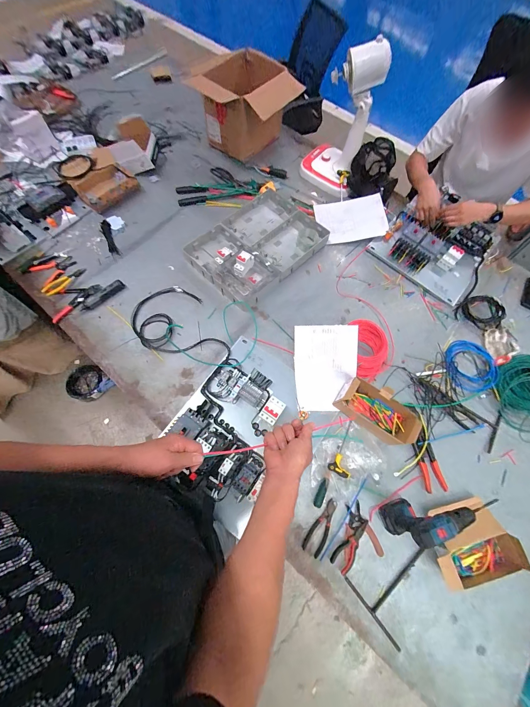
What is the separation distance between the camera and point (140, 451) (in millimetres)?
450

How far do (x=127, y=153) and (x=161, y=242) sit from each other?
1.327ft

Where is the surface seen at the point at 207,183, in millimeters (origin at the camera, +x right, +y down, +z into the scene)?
(-253, -754, 1197)

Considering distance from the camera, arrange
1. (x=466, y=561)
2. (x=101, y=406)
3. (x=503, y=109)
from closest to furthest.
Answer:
(x=466, y=561), (x=503, y=109), (x=101, y=406)

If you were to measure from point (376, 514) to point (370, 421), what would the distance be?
0.265 meters

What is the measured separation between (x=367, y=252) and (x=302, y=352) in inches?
21.84

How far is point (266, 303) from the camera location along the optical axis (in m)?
1.014

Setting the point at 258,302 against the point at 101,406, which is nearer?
the point at 258,302

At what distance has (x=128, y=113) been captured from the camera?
1.232 m

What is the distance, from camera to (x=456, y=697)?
656 mm

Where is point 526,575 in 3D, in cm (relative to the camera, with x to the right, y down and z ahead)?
(67.3, 57.1, 69.4)

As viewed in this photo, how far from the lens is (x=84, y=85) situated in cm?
132.5

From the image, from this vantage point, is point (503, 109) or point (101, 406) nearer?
point (503, 109)

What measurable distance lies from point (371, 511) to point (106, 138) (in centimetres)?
180.2

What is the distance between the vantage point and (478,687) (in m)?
0.661

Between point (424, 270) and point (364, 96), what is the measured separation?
0.690m

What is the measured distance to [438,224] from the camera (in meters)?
1.126

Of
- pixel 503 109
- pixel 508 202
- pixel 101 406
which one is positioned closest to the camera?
pixel 503 109

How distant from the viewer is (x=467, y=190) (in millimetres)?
1198

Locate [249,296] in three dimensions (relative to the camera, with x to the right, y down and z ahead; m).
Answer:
(-0.055, -0.207, 0.984)

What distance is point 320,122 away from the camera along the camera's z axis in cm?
183.8

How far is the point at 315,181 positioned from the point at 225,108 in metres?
0.460
